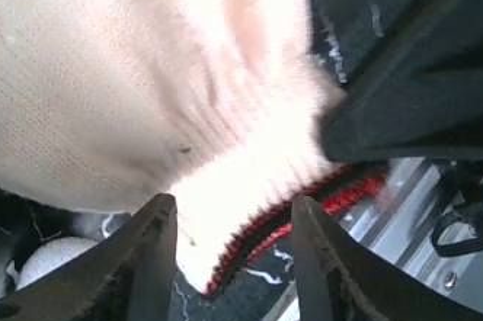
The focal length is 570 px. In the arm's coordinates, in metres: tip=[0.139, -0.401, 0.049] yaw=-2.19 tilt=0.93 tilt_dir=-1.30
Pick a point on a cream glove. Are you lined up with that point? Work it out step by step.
Cream glove: pixel (70, 26)
Going straight down, the gripper lands at: (168, 183)
Gap right in the image ≈ -0.028 m
Gap up in the image ≈ 0.046 m
Image right, in the arm's axes = (cos(yaw), sin(yaw)) = (cos(-2.19), sin(-2.19)) = (-0.580, -0.814)
Image up, in the arm's axes = (-sin(yaw), cos(yaw)) = (0.814, -0.580)
Move = gap right × image right + gap up × image up = -0.028 × (-0.580, -0.814) + 0.046 × (0.814, -0.580) = (0.054, -0.004) m
Target = tip + move = (0.139, -0.401) + (0.054, -0.004) = (0.193, -0.405) m
Length of the move = √(0.054² + (-0.004)²) = 0.054 m
Lined up (within 0.02 m)? 0.054 ≥ 0.02, so no
